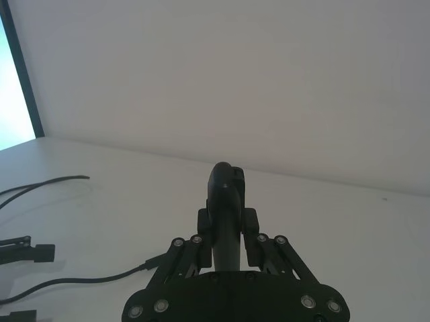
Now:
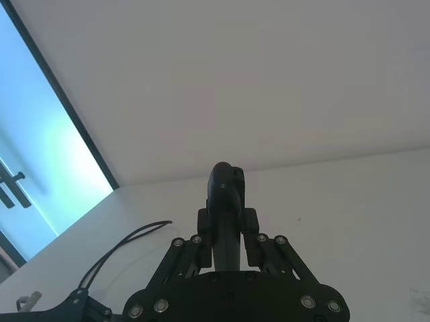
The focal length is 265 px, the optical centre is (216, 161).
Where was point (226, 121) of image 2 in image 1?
[186, 104]
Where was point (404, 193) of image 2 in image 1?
[327, 217]
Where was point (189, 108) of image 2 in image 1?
[153, 77]
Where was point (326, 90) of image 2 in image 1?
[289, 107]
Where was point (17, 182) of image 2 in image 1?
out of view
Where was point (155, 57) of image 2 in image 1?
[135, 10]
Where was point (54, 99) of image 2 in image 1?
out of view
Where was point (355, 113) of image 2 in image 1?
[306, 136]
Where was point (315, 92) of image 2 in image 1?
[279, 105]
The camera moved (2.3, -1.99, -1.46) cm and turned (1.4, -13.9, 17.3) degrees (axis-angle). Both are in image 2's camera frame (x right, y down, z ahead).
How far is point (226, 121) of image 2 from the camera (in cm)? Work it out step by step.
Match in image 1: (186, 104)
Lens distortion: small
Without the rotation = (186, 104) rotated by (-1.4, 13.9, -17.3) degrees = (235, 113)
Disparity in x = 235 - 226 = 9 px, too small to triangulate
Depth by eye ≈ 64.9 cm
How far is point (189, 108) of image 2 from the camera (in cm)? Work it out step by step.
Match in image 1: (153, 77)
Lens distortion: small
Without the rotation = (153, 77) rotated by (-1.4, 13.9, -17.3) degrees = (198, 99)
Disparity in x = 198 - 189 = 9 px, too small to triangulate
Depth by eye ≈ 67.2 cm
